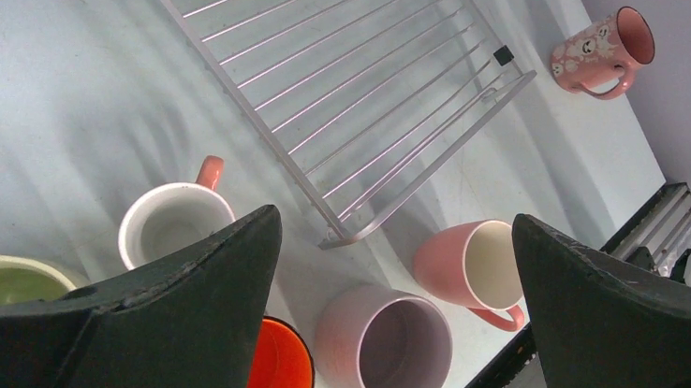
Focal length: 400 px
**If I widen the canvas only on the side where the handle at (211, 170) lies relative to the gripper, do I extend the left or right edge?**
Left.

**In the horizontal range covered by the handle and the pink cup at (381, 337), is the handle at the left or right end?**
Left.

